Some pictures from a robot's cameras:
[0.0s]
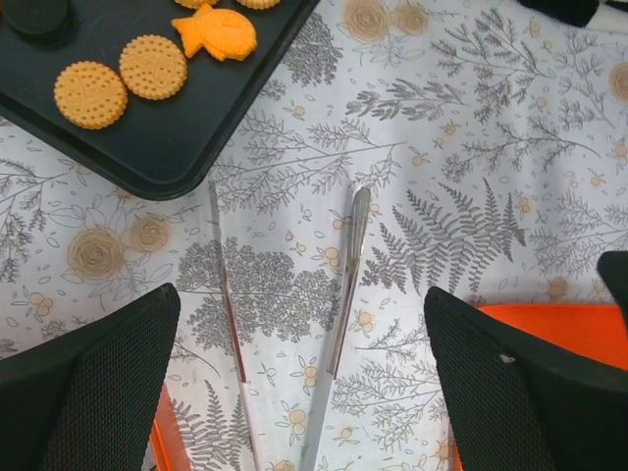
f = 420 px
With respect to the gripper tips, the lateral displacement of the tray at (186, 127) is 4 in to the left.
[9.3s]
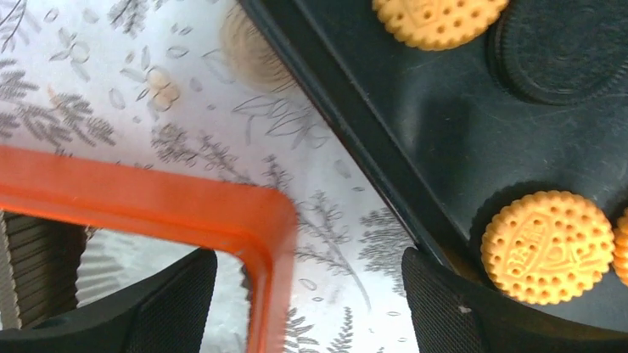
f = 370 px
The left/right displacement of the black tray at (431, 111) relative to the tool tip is 2 in to the right.
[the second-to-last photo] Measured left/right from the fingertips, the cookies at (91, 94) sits 6 in to the left.
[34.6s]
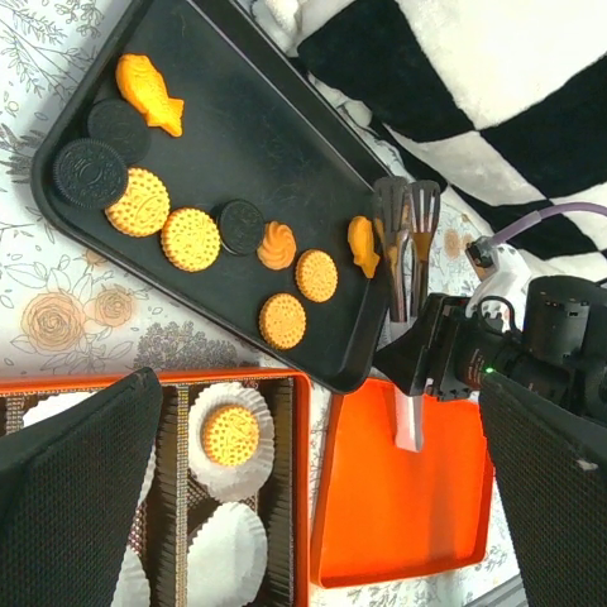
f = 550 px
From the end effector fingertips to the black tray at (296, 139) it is 16 in.
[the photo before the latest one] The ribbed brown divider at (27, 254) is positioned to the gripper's left.
